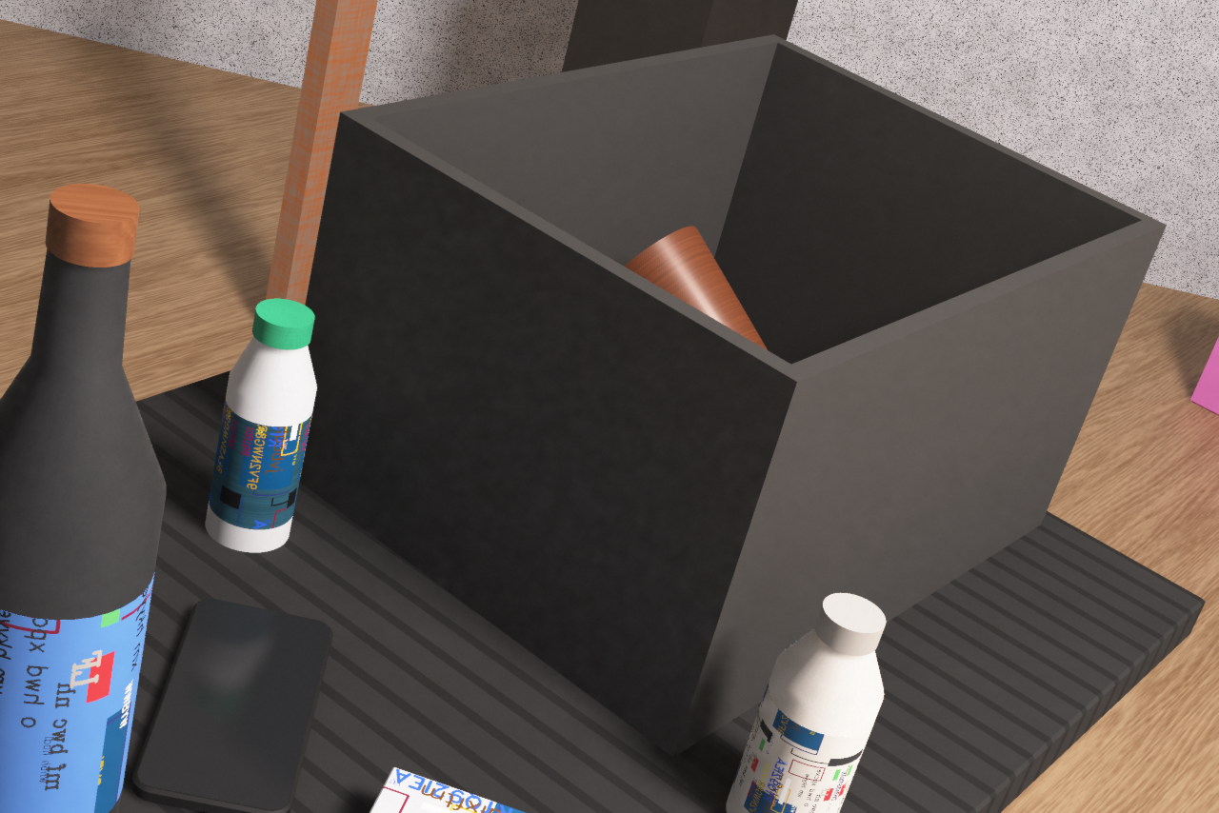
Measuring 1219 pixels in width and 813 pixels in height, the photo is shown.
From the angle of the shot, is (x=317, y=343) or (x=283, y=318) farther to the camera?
(x=317, y=343)

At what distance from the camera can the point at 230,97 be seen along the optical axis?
11.355 ft

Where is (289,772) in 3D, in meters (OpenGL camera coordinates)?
(-0.145, -0.166, -0.866)

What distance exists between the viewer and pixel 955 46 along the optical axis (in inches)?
138.66

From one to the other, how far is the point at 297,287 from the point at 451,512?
175.0 centimetres

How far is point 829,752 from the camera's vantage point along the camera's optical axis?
879mm

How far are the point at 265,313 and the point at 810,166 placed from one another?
1.494 feet

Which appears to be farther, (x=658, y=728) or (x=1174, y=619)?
(x=1174, y=619)

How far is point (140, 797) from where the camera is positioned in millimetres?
839

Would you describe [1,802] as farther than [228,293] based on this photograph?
No

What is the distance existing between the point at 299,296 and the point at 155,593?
5.859 feet

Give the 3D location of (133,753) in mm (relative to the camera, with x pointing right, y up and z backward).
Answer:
(-215, -157, -865)

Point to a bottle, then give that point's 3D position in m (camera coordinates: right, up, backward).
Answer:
(75,523), at (-0.190, -0.042, -0.681)

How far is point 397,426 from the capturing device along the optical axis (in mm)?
1022

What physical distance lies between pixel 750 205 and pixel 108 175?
198.2 cm

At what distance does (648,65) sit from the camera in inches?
46.07

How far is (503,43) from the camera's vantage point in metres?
3.530

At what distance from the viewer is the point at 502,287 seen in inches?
37.33
